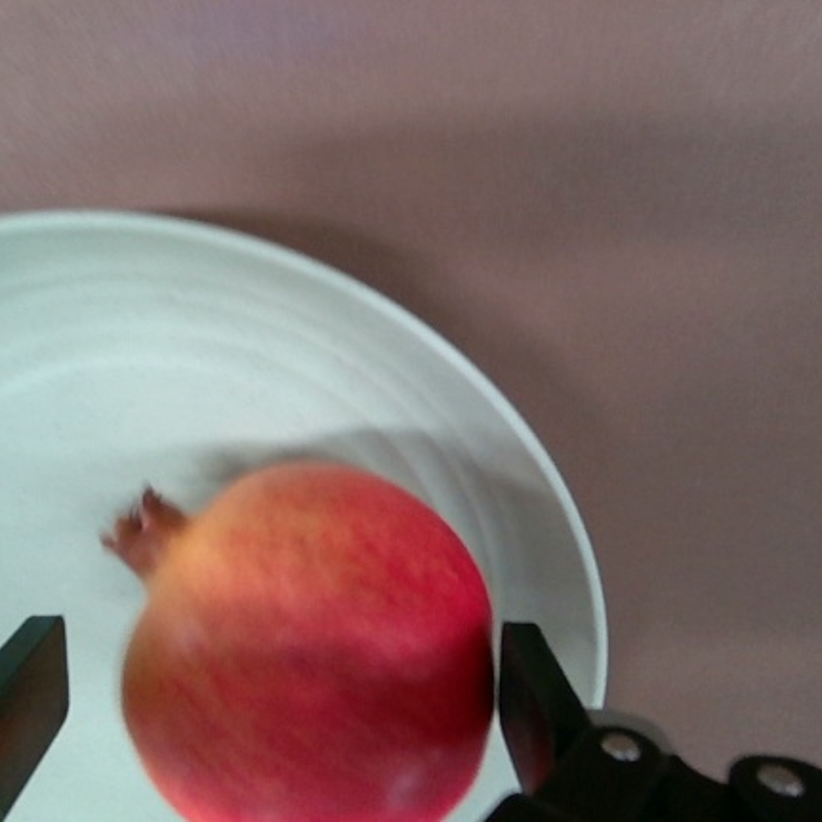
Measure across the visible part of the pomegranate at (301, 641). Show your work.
True size ≈ 6.9 cm
Edges: (130, 641), (491, 641)
Apparent size = 491 − 130 = 361 px
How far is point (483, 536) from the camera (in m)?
0.18
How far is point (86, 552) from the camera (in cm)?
19.8
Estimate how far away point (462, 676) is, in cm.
13.4
